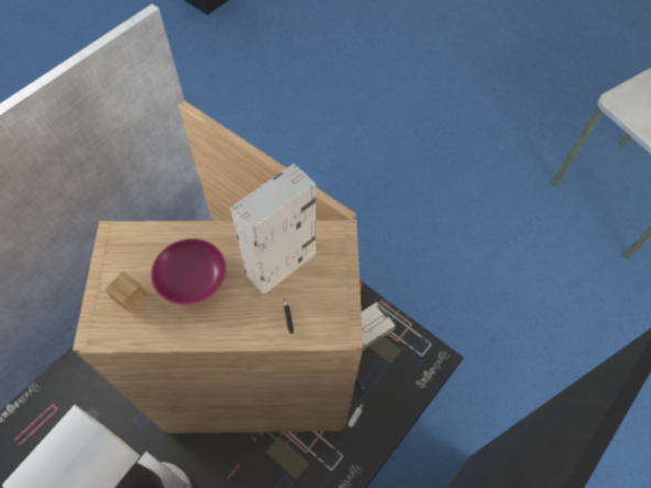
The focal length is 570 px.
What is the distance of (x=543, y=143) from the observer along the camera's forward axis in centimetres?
234.8

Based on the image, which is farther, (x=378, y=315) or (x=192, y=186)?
(x=192, y=186)

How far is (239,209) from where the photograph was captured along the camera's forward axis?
0.631 m

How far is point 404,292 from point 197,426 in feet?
3.467

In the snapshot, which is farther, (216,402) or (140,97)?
(140,97)

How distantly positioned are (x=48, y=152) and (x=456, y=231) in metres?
1.456

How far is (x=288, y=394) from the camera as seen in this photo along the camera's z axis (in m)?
0.916

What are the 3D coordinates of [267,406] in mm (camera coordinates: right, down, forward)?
(-99, 281, 982)

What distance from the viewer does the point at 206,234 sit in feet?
2.670

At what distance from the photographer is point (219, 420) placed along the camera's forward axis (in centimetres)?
107.1

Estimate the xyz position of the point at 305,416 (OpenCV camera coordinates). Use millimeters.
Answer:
(-37, 319, 1051)

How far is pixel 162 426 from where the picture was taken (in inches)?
43.49

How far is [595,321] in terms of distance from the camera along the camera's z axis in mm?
1965

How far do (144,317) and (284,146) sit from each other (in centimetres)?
164.8

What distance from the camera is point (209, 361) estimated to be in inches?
30.07

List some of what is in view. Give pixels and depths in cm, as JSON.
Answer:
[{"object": "bowl", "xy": [187, 271], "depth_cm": 78.0}, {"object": "box", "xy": [276, 228], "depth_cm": 66.0}, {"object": "block", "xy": [125, 291], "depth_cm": 73.2}]

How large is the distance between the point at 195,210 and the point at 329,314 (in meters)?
0.993

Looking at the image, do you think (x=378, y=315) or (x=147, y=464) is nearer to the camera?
(x=147, y=464)
